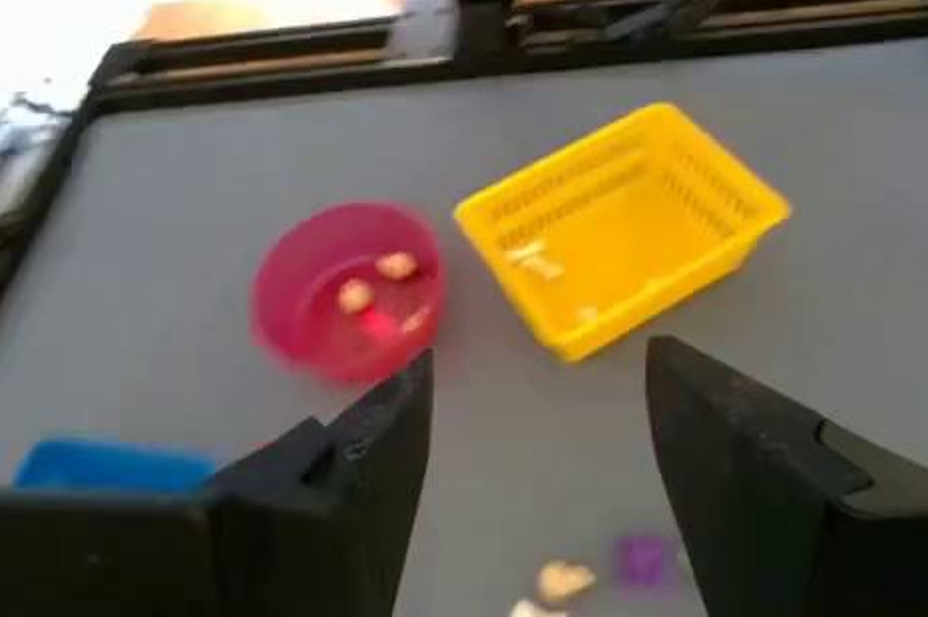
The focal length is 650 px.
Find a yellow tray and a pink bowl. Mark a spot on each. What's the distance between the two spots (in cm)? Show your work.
Yellow tray: at (614, 227), depth ≈ 41.8 cm
Pink bowl: at (325, 237), depth ≈ 41.6 cm
Gap across the image ≈ 18.6 cm
Depth gap = 41.8 - 41.6 = 0.2 cm
Total distance = √(gap across the image² + depth gap²) = √(18.6² + 0.2²) = 18.6 cm
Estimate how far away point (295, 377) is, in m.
0.396
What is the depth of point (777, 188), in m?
0.416
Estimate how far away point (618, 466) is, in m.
0.334
